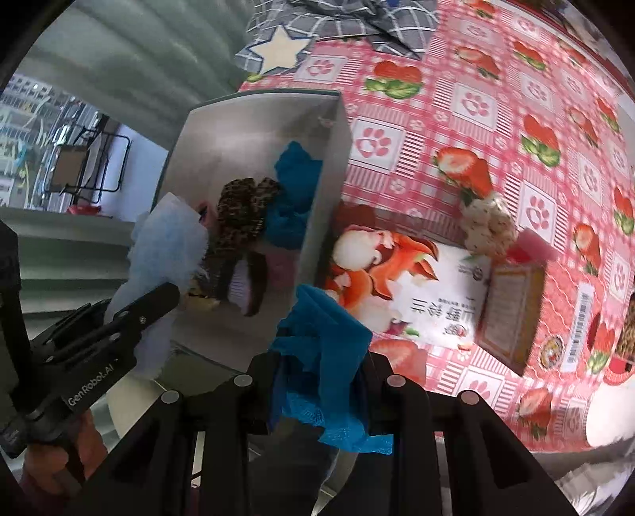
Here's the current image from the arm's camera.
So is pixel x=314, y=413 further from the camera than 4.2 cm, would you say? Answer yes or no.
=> Yes.
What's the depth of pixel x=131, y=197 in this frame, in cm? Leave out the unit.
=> 117.9
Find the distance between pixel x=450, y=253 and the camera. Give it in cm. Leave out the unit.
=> 19.7
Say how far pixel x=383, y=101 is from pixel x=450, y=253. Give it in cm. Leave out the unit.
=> 23.2
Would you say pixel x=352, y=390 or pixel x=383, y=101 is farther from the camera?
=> pixel x=383, y=101
